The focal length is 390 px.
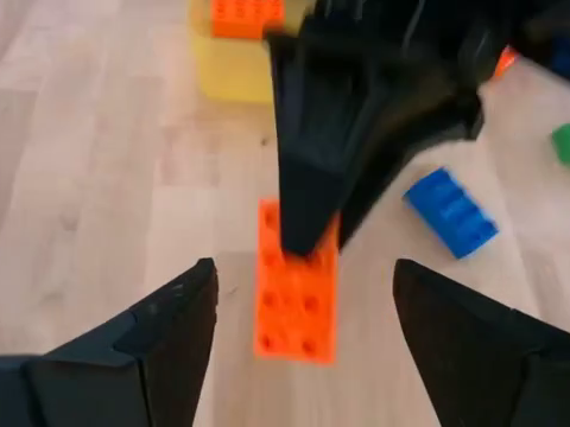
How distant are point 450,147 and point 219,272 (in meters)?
0.225

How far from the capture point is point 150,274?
24.4 cm

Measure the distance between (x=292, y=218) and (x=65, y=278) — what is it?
178 millimetres

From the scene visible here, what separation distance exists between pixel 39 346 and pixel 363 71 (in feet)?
0.746

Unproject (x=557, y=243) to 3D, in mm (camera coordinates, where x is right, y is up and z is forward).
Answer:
(217, -24, 313)

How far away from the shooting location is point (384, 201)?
0.300 m

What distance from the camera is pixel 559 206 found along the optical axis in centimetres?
32.9

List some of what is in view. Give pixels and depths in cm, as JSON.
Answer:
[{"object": "orange block", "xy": [293, 291], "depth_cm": 13.0}]

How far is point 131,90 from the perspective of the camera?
302 mm

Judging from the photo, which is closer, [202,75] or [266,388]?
[266,388]

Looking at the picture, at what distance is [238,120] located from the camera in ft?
1.009

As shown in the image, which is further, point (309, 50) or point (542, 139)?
point (542, 139)

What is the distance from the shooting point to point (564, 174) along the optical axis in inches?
13.63

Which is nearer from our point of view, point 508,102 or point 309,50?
point 309,50

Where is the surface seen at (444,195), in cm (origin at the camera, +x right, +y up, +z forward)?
(11.8, 1.4, 28.9)

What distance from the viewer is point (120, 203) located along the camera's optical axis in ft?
0.856

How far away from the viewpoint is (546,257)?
305 millimetres

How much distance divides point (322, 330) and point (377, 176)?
2.64 inches
